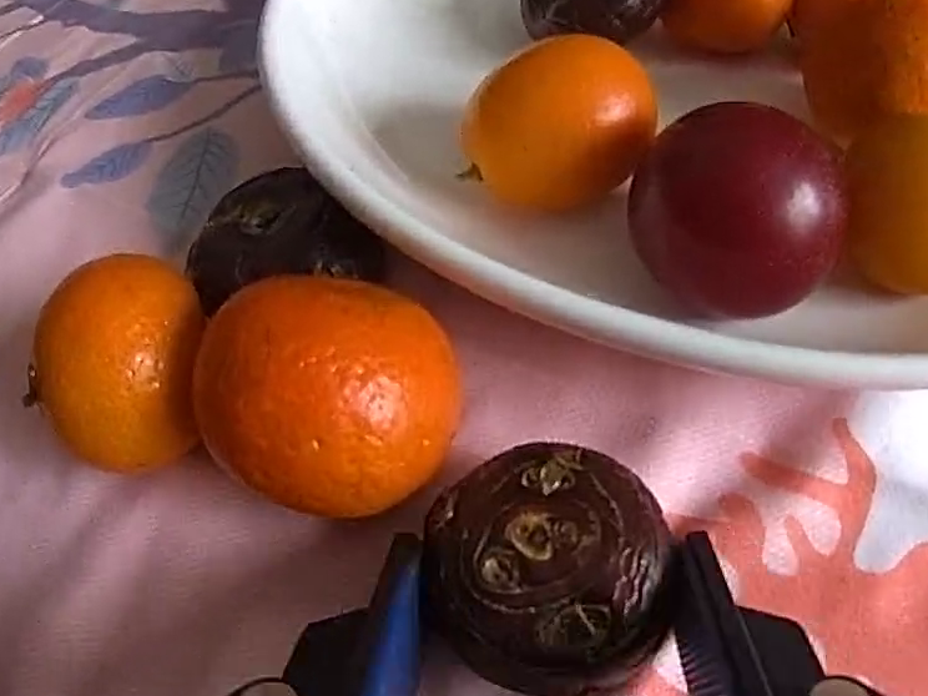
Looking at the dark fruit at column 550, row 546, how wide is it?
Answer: 3.6cm
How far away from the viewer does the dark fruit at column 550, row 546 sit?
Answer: 10.8cm
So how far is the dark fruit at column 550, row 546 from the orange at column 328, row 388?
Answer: 3.9cm
